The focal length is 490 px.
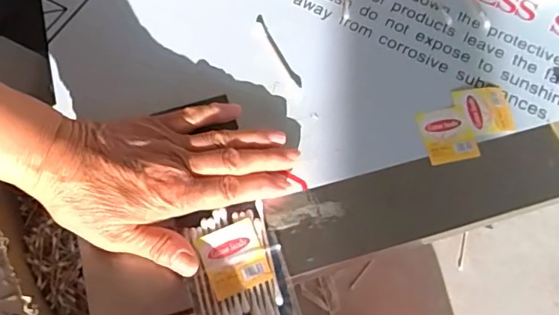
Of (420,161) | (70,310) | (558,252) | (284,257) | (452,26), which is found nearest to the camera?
(284,257)

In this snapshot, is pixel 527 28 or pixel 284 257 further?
pixel 527 28

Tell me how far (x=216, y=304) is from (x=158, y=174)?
91 mm

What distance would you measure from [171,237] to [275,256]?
70 mm

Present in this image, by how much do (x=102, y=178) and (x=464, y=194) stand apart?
0.25 m

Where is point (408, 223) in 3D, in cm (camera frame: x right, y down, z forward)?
(9.0, 4.7, 34.7)

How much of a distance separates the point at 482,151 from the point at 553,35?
135 mm

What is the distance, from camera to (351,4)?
421 millimetres

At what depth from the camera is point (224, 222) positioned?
0.34 meters

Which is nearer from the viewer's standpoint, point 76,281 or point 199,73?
point 199,73

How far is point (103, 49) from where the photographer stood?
38.9cm

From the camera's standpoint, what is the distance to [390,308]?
763 millimetres

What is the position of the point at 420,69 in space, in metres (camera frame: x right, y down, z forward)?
(0.115, -0.072, 0.402)

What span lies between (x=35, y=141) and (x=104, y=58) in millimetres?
120

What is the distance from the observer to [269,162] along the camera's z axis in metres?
0.34

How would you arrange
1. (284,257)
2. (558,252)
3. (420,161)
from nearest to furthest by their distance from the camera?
1. (284,257)
2. (420,161)
3. (558,252)

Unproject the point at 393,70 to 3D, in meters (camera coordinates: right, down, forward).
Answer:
(0.093, -0.070, 0.400)

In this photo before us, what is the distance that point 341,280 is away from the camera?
2.558 ft

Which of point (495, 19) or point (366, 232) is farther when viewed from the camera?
point (495, 19)

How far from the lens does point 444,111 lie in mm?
385

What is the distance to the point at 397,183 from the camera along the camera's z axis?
0.36 meters

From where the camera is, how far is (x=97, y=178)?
299 millimetres

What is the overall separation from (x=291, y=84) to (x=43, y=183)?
191 millimetres
